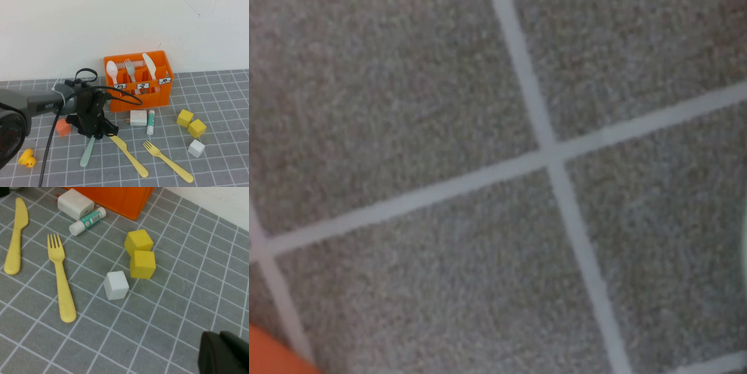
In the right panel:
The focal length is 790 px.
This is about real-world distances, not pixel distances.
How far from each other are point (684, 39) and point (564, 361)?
0.187 feet

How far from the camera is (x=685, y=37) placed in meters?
0.13

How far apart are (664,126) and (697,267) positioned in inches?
0.94

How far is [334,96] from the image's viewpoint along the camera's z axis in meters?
0.14

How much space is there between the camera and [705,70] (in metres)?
0.13

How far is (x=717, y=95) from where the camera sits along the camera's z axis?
0.413ft

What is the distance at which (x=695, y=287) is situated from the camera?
129 mm

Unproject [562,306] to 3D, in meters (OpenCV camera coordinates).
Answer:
(0.011, 0.020, 0.133)

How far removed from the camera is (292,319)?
0.14 metres

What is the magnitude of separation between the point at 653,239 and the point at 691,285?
0.01 m

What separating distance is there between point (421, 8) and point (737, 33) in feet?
0.17

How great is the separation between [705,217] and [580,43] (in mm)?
35

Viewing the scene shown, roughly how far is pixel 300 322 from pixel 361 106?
1.55 inches

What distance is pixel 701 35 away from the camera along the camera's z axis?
12.6 centimetres

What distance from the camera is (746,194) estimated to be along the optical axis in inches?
4.94

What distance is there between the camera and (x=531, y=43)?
131 mm

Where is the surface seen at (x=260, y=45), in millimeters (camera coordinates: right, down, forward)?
(-39, -23, 138)

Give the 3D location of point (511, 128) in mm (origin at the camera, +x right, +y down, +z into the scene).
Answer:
(2, -10, 132)
